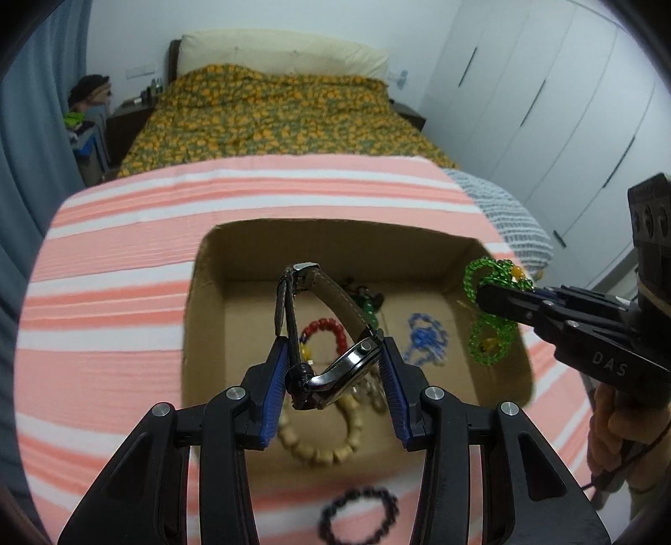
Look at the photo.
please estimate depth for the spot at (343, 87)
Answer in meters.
roughly 1.567 m
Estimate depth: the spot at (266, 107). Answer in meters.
roughly 1.296 m
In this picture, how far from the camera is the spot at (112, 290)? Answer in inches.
roughly 8.8 in
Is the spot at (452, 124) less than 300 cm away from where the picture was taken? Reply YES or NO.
YES
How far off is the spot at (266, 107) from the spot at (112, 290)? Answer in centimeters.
roughly 151.2 cm
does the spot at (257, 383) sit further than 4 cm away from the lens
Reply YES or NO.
YES
